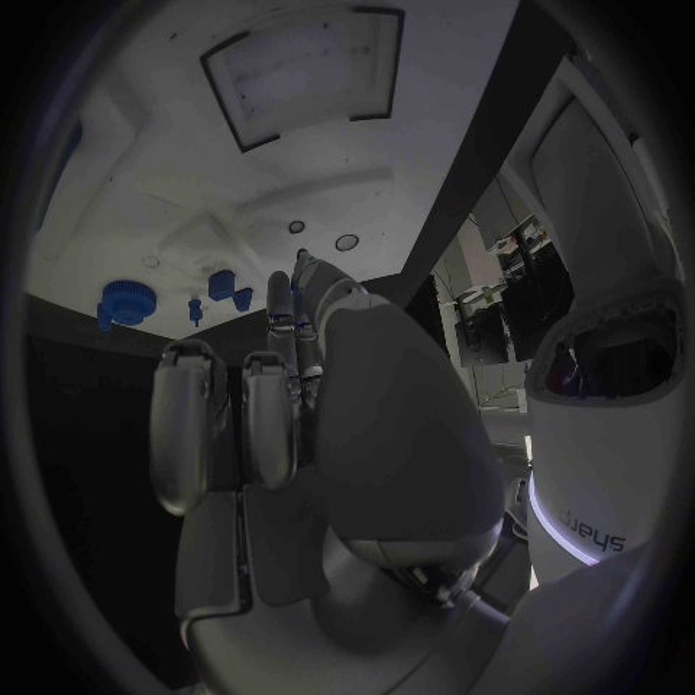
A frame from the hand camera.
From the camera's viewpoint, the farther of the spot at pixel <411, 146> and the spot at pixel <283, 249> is the spot at pixel <283, 249>.
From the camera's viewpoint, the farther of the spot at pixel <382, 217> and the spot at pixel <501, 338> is the spot at pixel <501, 338>.
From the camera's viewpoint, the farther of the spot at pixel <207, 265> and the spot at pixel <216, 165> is the spot at pixel <207, 265>.
